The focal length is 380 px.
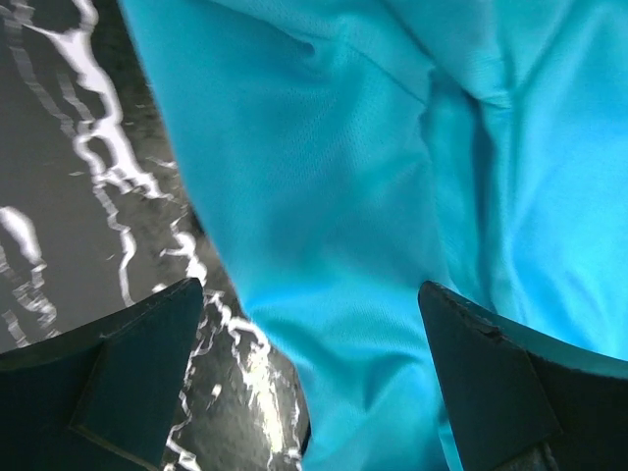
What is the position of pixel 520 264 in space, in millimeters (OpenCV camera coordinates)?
(91, 11, 169)

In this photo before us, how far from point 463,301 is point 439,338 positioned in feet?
0.064

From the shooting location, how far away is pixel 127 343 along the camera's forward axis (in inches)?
3.55

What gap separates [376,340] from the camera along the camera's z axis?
18.5 cm

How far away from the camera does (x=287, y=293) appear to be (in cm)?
17.2

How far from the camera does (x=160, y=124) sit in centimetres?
14.2

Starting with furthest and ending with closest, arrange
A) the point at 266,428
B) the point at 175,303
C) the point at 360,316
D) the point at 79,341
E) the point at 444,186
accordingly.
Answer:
the point at 266,428 → the point at 360,316 → the point at 444,186 → the point at 175,303 → the point at 79,341

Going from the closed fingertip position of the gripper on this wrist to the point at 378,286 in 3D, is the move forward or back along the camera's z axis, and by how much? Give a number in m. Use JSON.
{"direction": "forward", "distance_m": 0.021}

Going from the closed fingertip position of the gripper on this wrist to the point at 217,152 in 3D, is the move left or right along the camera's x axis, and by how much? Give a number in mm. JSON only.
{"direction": "left", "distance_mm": 35}

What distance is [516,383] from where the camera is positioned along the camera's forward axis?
0.078m

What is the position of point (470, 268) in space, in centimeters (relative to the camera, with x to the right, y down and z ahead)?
(6.9, 1.3, 17.0)

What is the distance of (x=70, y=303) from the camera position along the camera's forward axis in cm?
17.9

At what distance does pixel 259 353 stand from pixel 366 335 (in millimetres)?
57

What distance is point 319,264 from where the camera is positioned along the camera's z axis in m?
0.165

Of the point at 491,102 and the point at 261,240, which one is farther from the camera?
the point at 261,240

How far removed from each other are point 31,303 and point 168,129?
114 millimetres

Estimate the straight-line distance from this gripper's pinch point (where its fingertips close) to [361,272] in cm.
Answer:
2.8

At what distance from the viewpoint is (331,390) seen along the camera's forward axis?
20.0 centimetres

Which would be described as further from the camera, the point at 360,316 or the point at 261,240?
the point at 360,316

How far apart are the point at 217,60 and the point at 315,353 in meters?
0.135

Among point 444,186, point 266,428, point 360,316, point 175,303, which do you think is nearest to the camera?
point 175,303

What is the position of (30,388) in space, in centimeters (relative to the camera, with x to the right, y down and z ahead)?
(-4.5, 2.4, 6.0)

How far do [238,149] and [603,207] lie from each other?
154 millimetres

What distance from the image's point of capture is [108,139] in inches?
5.69

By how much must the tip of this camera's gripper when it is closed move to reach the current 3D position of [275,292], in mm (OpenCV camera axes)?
(-16, 5, 21)

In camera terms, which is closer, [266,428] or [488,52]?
[488,52]
